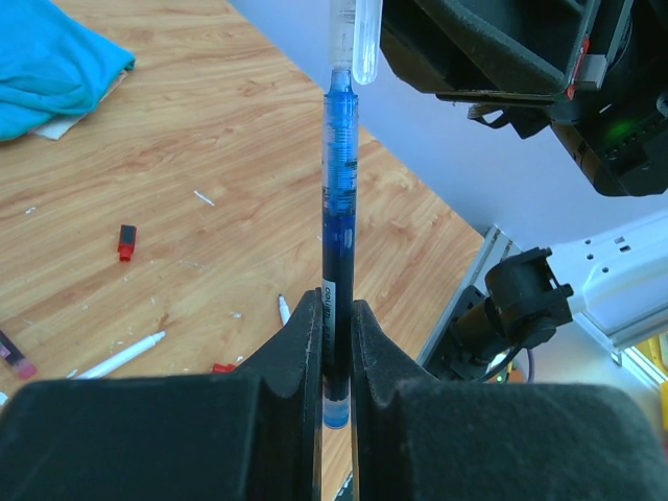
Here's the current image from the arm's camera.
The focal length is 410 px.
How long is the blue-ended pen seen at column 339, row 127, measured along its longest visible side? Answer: 10.5 cm
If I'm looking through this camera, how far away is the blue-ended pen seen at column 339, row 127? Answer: 10.2 cm
